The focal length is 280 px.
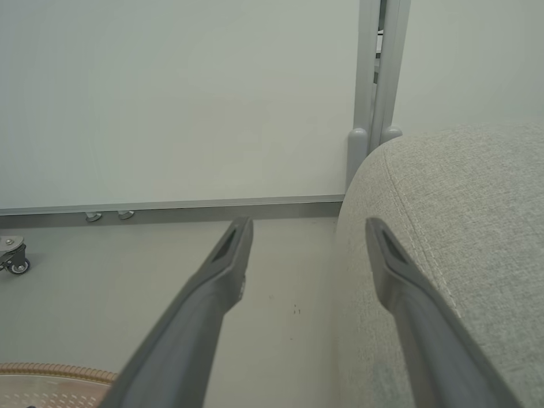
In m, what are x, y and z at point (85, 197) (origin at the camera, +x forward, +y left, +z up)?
(0.688, 0.432, 0.016)

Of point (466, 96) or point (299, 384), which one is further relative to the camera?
point (466, 96)

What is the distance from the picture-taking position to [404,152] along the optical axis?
253mm

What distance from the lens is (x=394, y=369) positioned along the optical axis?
14.2 centimetres

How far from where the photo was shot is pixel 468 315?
0.124 meters

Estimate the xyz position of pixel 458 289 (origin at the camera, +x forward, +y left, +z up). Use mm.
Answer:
(135, -95, -44)

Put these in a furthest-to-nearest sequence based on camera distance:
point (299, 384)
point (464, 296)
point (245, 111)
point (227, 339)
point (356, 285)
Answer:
point (245, 111) → point (227, 339) → point (299, 384) → point (356, 285) → point (464, 296)

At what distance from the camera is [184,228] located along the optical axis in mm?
710

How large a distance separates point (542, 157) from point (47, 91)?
732mm

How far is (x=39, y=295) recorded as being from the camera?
595mm

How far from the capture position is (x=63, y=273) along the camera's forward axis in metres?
0.638

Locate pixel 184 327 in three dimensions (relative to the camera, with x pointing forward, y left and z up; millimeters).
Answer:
(68, 20, -29)

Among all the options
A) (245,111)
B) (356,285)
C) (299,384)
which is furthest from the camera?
(245,111)

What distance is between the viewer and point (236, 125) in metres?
0.556

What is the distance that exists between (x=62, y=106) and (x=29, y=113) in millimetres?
75

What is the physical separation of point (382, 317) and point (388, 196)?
0.097 meters

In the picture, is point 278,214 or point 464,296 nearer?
point 464,296

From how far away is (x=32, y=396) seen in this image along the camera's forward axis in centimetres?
33.7

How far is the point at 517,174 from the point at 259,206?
0.605 m

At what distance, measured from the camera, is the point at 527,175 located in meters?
0.169

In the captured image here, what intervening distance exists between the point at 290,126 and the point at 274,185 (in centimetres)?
14.0

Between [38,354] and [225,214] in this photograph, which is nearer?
[38,354]

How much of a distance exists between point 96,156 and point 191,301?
0.660 m
